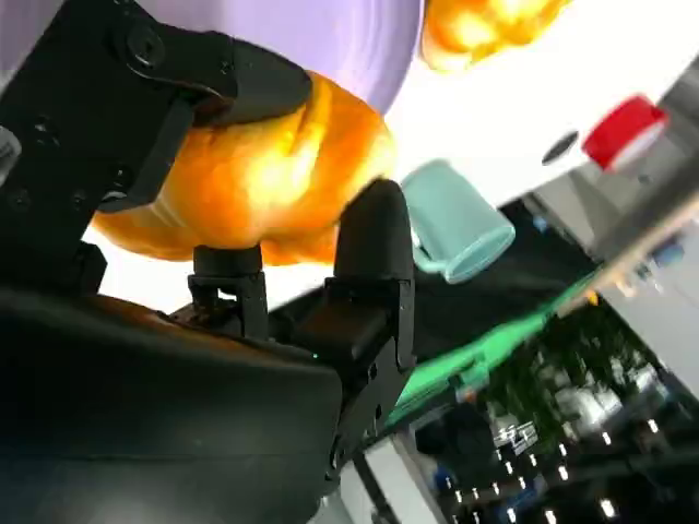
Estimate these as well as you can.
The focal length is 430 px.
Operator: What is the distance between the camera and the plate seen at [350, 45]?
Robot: About 0.24 metres
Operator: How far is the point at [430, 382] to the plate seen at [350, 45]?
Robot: About 0.88 metres
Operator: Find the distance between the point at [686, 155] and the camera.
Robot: About 1.58 metres
